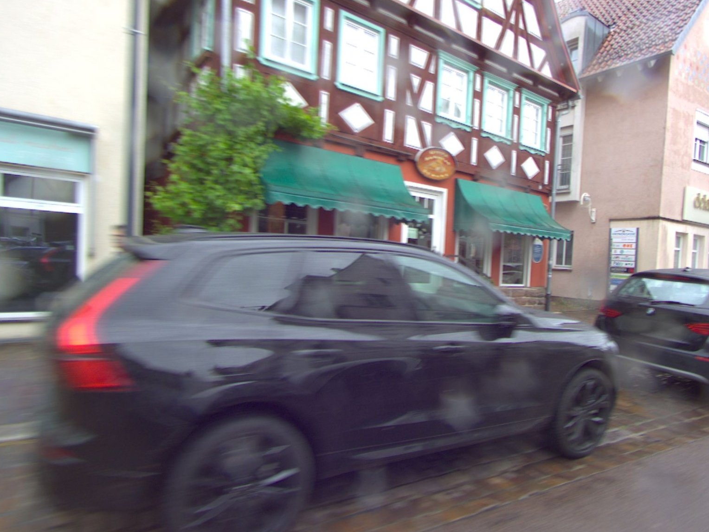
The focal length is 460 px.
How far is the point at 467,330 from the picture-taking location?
10.0 feet

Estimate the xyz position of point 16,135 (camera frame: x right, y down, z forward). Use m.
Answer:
(-4.55, -1.69, 6.35)

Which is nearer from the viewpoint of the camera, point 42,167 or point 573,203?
point 42,167

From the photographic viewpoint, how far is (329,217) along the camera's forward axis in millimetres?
8454

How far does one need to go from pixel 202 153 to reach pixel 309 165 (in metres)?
1.74

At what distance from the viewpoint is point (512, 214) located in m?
10.7

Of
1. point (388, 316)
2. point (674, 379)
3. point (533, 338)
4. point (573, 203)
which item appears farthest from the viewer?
point (573, 203)

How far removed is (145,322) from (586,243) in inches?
614

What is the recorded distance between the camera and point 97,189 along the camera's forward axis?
698 centimetres

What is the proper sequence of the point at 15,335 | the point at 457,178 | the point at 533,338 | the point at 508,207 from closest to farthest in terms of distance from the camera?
the point at 533,338 < the point at 15,335 < the point at 457,178 < the point at 508,207

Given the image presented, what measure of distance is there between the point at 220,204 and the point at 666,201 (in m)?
13.3

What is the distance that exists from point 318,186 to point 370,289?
16.4 feet

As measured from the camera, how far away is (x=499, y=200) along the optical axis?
10.9 metres

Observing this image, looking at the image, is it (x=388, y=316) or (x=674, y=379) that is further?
(x=674, y=379)

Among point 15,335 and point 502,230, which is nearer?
point 15,335

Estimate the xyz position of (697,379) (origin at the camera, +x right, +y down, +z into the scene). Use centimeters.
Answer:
(384, 122, 496)

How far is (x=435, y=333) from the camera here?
2.82 meters

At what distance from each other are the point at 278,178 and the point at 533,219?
21.8 feet

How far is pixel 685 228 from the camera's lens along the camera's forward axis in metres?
14.2

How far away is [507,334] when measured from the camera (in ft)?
10.8

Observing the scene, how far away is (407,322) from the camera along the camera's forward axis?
2.81 metres

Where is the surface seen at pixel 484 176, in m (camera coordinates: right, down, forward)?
(3.14, -2.06, 10.92)

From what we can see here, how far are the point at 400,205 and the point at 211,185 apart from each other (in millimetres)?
4228
